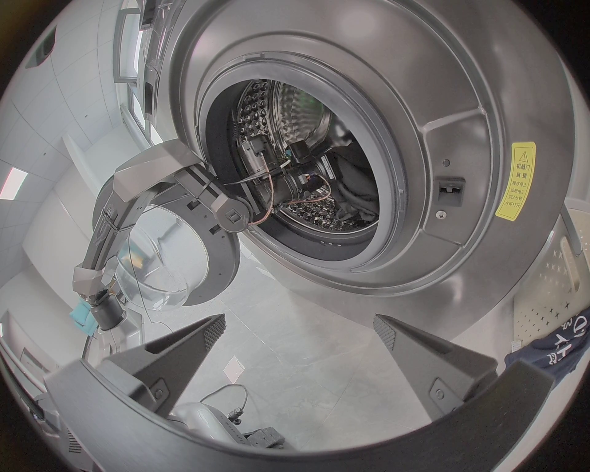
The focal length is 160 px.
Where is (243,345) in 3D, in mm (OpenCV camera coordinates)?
(-209, 442, 551)

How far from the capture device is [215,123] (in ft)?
0.627

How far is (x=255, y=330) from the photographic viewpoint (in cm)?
58.6

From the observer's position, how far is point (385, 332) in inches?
3.15

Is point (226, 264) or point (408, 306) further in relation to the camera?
point (226, 264)

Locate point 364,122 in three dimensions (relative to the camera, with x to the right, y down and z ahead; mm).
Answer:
(46, -76, 88)

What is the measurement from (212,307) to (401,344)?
0.957 metres

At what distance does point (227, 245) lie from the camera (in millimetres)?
382

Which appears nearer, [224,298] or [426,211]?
[426,211]

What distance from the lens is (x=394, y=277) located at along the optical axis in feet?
0.617

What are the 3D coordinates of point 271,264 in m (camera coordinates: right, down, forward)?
(-0.075, 0.090, 0.499)

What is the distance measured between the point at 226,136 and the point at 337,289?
14.48 inches

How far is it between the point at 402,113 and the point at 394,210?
0.077 meters

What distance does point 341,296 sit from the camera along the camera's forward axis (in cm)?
34.4

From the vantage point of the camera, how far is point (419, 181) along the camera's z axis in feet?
0.313

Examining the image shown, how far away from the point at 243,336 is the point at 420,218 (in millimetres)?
717

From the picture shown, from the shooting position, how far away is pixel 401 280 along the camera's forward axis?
183mm

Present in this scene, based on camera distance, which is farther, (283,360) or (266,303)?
(266,303)

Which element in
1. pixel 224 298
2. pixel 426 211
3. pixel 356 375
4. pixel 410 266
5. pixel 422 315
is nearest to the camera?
pixel 426 211

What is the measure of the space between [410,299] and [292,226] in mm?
276

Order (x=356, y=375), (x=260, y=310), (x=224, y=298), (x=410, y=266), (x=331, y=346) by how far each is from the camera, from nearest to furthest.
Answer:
(x=410, y=266), (x=356, y=375), (x=331, y=346), (x=260, y=310), (x=224, y=298)

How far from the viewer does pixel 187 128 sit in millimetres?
212

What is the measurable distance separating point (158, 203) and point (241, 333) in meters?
0.584
